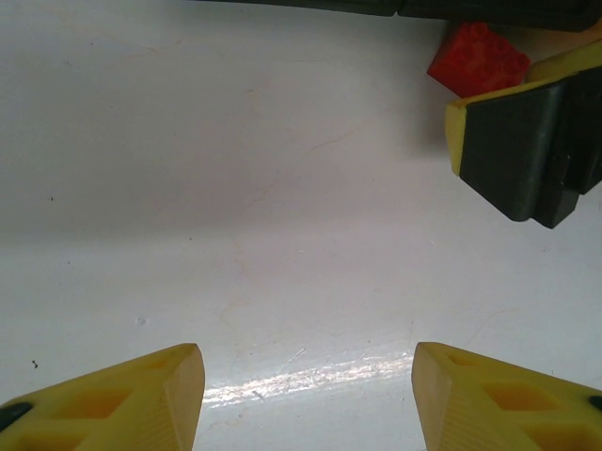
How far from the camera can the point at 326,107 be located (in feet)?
0.67

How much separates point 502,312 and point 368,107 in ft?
0.51

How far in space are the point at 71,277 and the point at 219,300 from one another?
71 mm

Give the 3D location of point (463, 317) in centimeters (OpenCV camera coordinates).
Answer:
(10.0, 5.7, 22.7)

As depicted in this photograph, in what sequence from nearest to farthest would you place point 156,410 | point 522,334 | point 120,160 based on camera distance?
point 156,410 < point 120,160 < point 522,334

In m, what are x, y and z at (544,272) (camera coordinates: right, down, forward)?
(0.160, 0.032, 0.241)

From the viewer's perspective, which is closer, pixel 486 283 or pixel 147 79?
pixel 147 79

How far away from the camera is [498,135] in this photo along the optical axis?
0.15 m

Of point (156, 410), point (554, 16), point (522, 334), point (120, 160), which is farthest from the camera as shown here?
point (522, 334)

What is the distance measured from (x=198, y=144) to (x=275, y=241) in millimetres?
64

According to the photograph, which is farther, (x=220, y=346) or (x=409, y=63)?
(x=409, y=63)

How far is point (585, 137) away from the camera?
0.444 ft

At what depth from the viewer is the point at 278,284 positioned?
0.656ft

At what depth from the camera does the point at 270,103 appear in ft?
0.65

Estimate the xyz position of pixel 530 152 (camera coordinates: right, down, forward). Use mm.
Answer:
(91, -29, 146)

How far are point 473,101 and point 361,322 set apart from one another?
0.13 metres

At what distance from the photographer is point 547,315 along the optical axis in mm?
243

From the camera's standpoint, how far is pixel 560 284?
0.802 feet

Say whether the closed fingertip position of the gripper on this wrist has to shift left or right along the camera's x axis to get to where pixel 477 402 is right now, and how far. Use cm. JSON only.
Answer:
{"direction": "right", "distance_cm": 2.8}

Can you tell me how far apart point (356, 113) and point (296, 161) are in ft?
0.15

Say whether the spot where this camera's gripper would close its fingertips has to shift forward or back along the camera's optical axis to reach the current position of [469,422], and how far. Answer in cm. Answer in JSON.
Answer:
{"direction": "back", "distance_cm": 3.0}

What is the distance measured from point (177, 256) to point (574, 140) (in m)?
0.18

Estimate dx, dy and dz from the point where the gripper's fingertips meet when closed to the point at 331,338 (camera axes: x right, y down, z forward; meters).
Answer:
(0.015, 0.029, 0.114)

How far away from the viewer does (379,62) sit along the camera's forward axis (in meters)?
0.21

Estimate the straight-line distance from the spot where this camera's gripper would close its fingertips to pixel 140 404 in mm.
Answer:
42

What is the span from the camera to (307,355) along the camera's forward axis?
0.670 ft

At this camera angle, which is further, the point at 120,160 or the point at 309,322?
the point at 309,322
